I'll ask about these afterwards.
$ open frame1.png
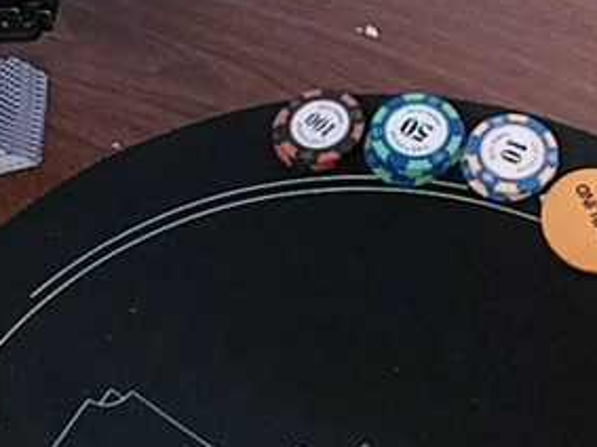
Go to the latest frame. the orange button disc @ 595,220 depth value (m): 0.280
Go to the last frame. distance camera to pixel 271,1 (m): 0.382
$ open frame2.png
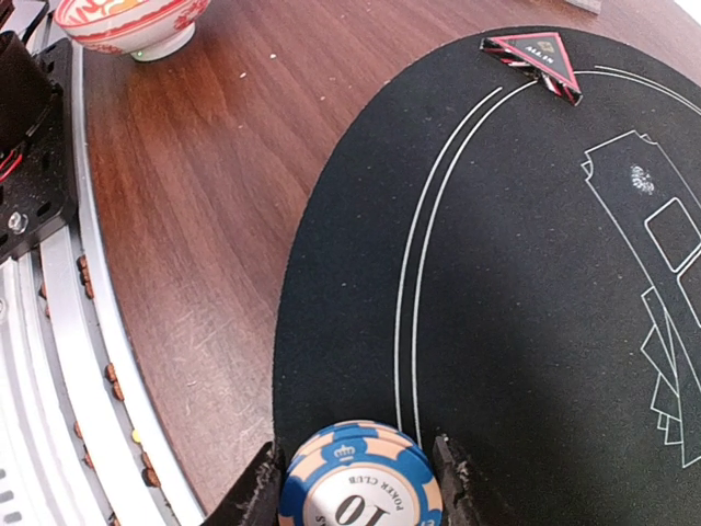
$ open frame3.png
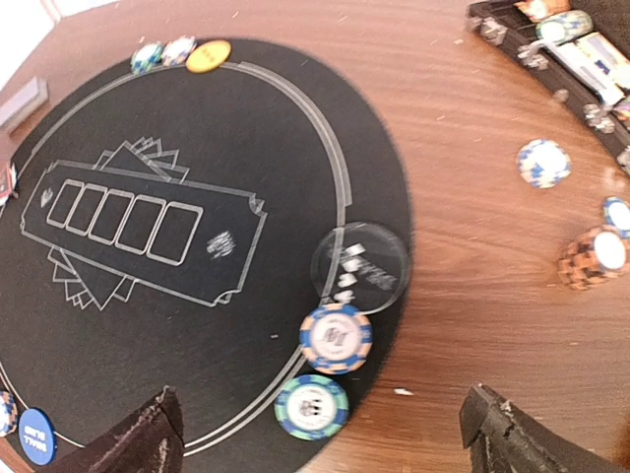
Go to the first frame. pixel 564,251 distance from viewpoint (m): 0.278
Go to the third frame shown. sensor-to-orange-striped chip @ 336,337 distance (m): 0.190
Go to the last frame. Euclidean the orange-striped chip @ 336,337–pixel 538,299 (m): 0.148
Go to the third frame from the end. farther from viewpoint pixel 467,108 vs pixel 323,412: pixel 467,108
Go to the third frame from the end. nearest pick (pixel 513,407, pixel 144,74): pixel 513,407
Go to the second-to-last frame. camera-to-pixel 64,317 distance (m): 0.136
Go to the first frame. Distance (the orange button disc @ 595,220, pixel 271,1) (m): 0.211
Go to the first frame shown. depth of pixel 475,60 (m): 0.339
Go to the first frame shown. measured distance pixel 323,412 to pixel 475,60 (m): 0.185
